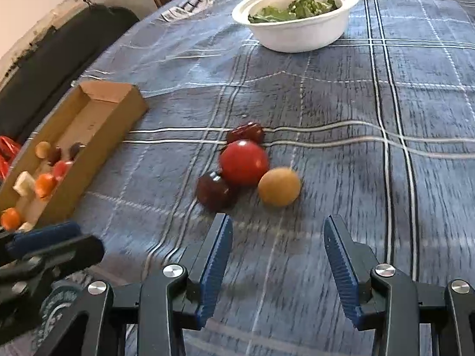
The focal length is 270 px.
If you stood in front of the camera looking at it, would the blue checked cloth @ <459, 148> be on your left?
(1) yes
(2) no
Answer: 1
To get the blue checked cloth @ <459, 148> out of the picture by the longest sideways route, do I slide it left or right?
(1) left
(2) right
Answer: 1
